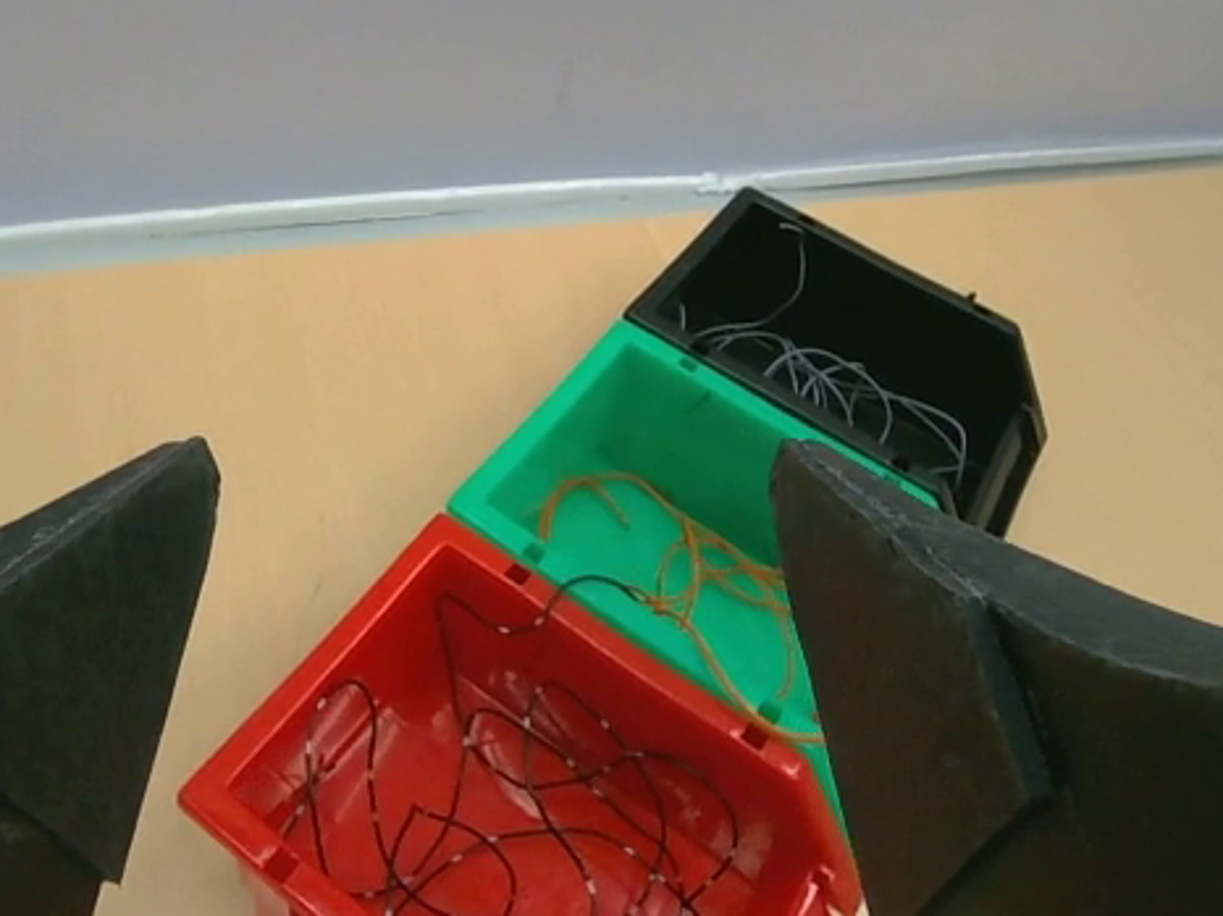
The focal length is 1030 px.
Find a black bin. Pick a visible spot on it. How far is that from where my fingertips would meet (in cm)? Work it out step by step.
Where the fingertips would meet: pixel (491, 460), depth ≈ 14.9 cm
Black bin: pixel (867, 347), depth ≈ 48.9 cm
Forward = object depth - fingertip depth = 48.9 - 14.9 = 34.0 cm
Right of the fingertips ≈ 16.6 cm
Down from the fingertips ≈ -1.6 cm
Total distance = √(forward² + right² + down²) = √(34.0² + 16.6² + (-1.6)²) = 37.9 cm
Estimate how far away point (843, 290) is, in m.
0.479
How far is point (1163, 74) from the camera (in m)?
0.695
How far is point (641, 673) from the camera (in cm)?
31.2
